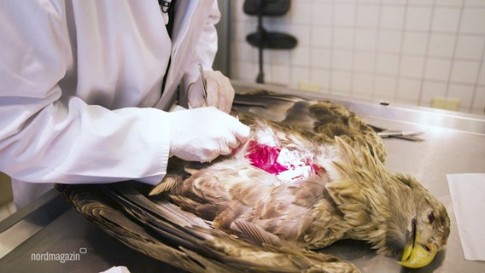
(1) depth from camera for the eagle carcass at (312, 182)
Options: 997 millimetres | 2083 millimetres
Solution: 997 millimetres
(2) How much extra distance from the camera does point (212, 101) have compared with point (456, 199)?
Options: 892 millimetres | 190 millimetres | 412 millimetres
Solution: 190 millimetres
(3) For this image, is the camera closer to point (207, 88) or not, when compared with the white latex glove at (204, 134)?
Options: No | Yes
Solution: No
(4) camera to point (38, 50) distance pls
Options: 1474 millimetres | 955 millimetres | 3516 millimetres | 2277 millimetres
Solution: 955 millimetres
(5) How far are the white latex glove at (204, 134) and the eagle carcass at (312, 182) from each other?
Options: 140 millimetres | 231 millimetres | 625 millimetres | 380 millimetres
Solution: 231 millimetres
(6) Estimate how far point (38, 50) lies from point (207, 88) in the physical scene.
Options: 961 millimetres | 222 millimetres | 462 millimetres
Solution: 462 millimetres
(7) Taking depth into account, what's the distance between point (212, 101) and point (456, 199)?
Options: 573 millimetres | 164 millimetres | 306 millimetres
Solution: 573 millimetres
